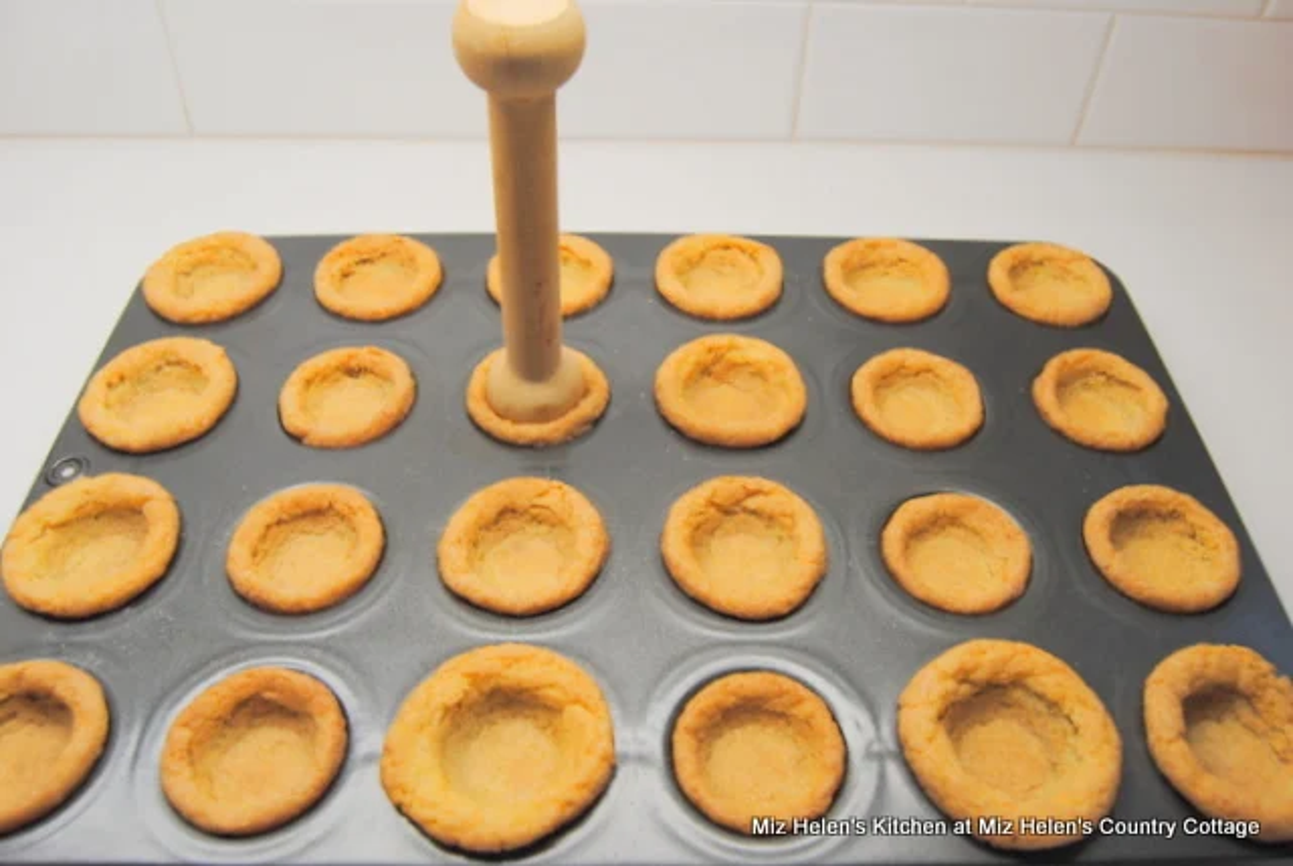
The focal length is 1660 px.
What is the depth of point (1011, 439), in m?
0.458
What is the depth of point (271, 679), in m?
0.397
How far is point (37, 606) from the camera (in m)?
0.410
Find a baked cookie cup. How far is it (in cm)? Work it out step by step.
Position in the image: (500, 749)
Opposite edges: (386, 792), (607, 707)
Apparent size = sqrt((607 - 386)**2 + (792 - 707)**2) = 237 px
Actual size ~ 5.6 cm
Depth = focal length * actual size / apparent size = 1660 * 5.6 / 237 = 39.2 cm
